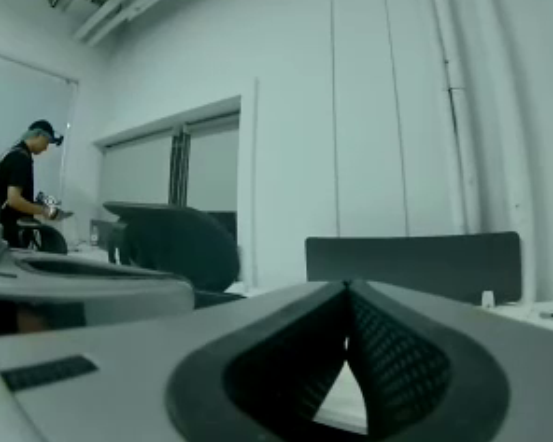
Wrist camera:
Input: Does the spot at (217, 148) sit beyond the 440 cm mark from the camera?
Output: no
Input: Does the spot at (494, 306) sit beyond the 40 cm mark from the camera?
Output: yes
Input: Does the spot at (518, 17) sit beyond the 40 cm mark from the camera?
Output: yes
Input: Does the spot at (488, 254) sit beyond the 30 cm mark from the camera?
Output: yes
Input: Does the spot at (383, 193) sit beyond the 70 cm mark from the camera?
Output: yes
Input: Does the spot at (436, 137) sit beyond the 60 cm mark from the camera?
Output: yes
